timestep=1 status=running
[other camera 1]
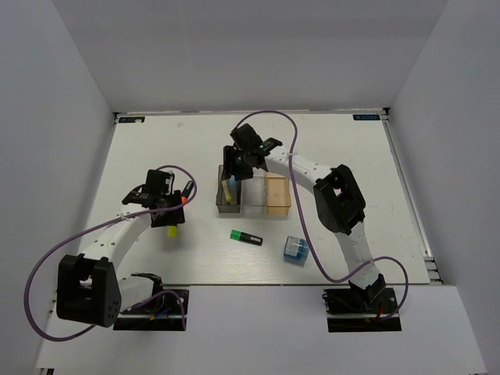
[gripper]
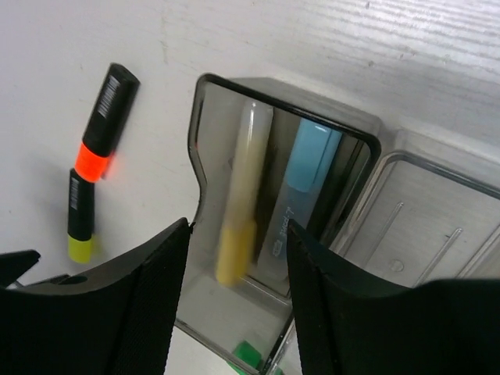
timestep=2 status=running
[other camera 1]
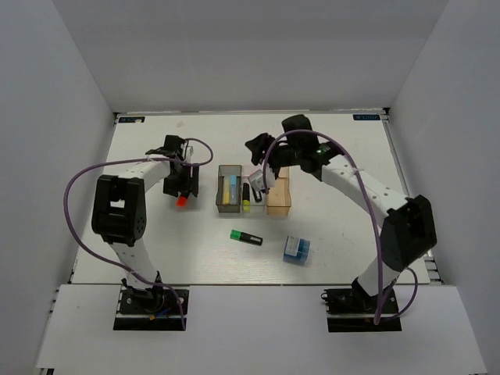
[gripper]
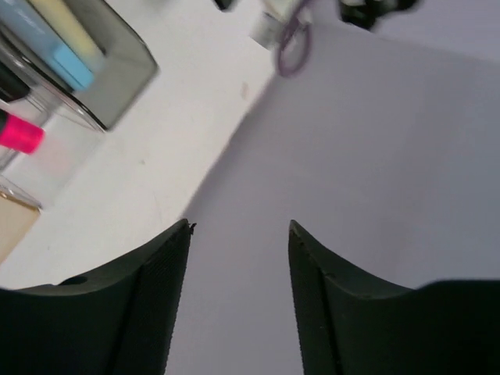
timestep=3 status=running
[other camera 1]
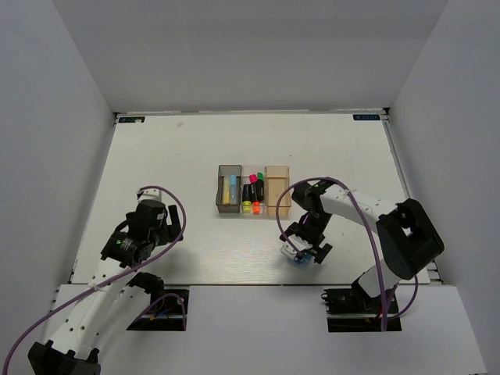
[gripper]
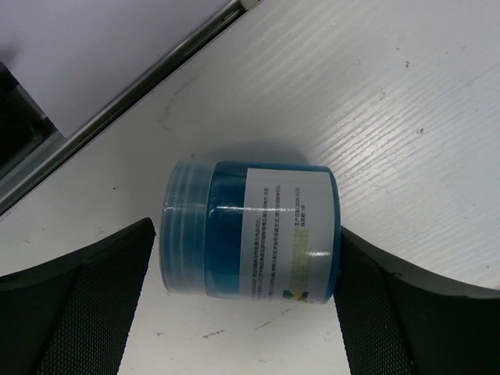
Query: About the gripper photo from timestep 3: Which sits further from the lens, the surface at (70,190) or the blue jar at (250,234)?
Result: the surface at (70,190)
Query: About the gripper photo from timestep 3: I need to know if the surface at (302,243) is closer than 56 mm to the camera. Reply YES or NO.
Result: NO
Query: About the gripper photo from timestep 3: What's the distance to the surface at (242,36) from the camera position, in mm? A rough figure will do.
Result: 153 mm
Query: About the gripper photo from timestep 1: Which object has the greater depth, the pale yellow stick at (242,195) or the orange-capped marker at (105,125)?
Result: the orange-capped marker
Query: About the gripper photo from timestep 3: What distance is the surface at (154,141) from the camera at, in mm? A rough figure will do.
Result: 171 mm
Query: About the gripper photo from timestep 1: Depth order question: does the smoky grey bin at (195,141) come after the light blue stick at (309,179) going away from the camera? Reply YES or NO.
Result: NO
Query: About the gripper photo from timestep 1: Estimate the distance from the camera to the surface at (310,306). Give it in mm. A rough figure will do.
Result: 91 mm
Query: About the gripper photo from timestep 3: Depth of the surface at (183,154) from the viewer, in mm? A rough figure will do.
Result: 172 mm
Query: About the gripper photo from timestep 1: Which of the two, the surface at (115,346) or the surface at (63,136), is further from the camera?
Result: the surface at (63,136)
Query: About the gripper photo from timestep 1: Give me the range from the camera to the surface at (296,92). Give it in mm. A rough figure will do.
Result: 175 mm
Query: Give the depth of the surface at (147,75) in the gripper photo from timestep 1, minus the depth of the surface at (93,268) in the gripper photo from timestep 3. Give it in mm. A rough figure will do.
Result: 125 mm
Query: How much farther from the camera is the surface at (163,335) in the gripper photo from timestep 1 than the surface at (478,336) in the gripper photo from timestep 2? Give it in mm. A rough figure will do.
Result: 75 mm
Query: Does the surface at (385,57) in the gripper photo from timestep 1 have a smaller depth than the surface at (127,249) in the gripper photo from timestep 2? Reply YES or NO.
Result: YES
